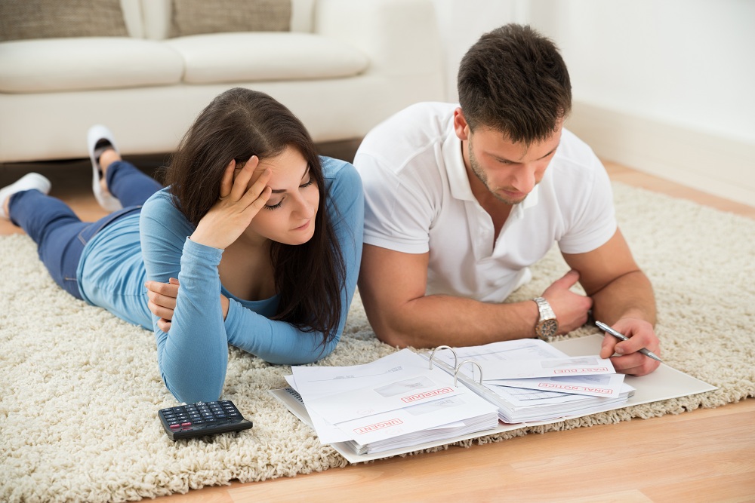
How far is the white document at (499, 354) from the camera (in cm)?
349.9
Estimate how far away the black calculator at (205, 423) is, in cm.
324.1
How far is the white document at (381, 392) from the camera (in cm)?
328.1
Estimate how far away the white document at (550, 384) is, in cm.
334.9
